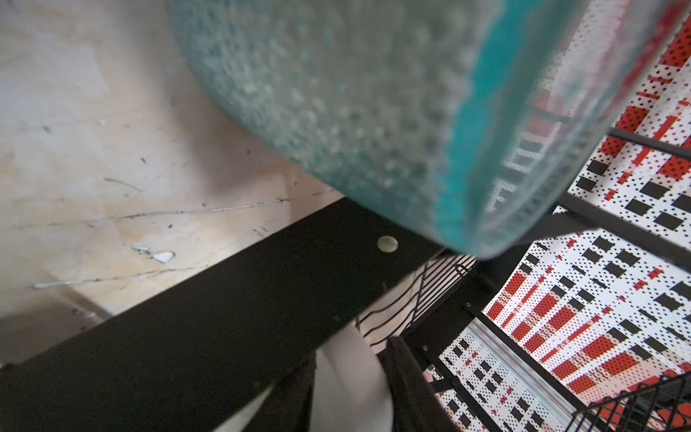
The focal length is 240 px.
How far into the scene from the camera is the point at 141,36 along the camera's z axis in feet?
0.233

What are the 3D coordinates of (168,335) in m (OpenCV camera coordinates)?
(-0.056, 0.035, 0.074)

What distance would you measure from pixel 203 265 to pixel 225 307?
0.173 ft

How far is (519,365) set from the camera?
64.2 centimetres

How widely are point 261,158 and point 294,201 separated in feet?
0.101

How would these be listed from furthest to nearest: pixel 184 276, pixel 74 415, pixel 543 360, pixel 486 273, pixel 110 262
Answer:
pixel 543 360, pixel 486 273, pixel 184 276, pixel 110 262, pixel 74 415

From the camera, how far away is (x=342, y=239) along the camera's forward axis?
0.099 meters

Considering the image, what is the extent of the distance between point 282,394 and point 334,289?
3.1cm

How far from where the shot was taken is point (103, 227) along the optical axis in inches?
3.50

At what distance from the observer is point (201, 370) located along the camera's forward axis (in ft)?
0.223

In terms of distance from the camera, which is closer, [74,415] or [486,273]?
[74,415]

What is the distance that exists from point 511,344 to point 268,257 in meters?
0.371

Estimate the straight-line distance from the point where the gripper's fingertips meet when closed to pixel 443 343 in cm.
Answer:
29.6

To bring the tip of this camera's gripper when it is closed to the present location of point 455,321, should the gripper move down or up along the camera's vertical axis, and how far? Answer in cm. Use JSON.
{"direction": "down", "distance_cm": 9.7}

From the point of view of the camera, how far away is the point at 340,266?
91 millimetres

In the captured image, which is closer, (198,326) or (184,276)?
(198,326)

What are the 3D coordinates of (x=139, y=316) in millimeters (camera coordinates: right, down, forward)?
(-69, 31, 79)

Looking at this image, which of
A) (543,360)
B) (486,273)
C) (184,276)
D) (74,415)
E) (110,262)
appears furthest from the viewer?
(543,360)

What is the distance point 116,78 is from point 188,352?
79 mm

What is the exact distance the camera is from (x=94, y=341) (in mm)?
73

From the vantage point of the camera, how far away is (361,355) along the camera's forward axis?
0.089 meters

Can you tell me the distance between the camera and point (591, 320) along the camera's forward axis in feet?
1.549

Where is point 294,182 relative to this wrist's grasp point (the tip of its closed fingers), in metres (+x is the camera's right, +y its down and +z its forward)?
(-0.029, -0.066, 0.034)

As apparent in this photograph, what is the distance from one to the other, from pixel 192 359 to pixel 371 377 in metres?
0.057

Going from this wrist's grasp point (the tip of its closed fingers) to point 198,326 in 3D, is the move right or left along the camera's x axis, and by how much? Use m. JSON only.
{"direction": "left", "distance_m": 0.048}

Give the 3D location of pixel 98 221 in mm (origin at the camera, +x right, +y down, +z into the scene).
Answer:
(-90, 3, 87)
